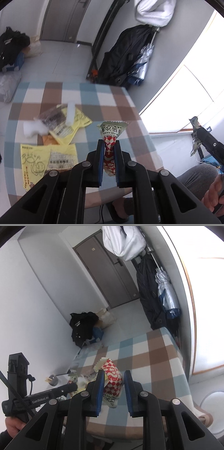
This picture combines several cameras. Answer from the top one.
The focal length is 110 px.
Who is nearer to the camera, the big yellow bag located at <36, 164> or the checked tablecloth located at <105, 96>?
The big yellow bag.
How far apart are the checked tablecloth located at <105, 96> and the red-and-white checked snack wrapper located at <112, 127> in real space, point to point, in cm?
28.4 cm.
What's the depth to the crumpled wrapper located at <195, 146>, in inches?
4.8 in.
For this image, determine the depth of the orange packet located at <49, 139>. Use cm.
21.3 cm.
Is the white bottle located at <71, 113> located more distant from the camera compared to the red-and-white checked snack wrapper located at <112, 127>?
Yes.
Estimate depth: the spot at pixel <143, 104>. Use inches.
19.8 in.
